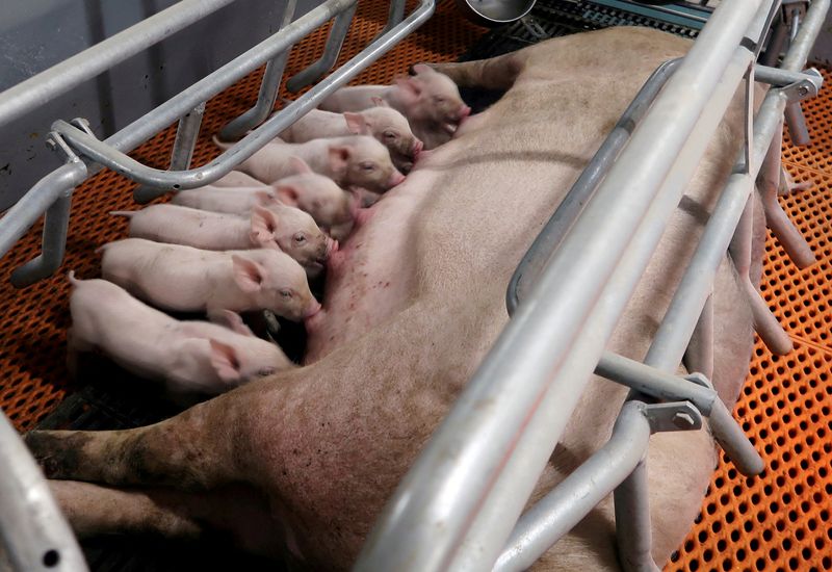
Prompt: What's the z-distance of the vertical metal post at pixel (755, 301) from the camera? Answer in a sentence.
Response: The vertical metal post at pixel (755, 301) lies at roughly 194.2 centimetres from the camera.

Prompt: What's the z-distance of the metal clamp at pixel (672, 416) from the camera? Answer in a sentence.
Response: The metal clamp at pixel (672, 416) lies at roughly 132.9 centimetres from the camera.

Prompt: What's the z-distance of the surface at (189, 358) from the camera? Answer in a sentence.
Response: The surface at (189, 358) lies at roughly 198.1 centimetres from the camera.

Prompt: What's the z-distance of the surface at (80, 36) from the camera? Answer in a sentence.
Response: The surface at (80, 36) lies at roughly 235.2 centimetres from the camera.

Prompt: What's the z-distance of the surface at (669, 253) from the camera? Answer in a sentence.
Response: The surface at (669, 253) lies at roughly 187.2 centimetres from the camera.

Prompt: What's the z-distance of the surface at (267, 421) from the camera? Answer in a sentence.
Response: The surface at (267, 421) lies at roughly 174.8 centimetres from the camera.

